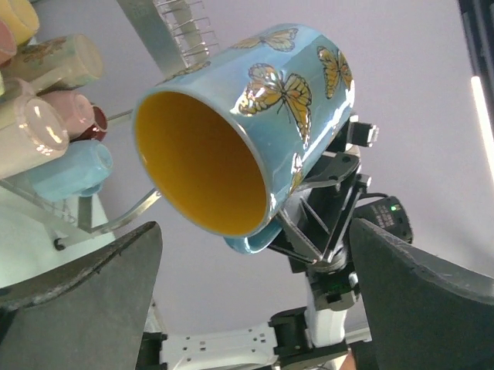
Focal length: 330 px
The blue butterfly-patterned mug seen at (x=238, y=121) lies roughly five centimetres from the fingertips.
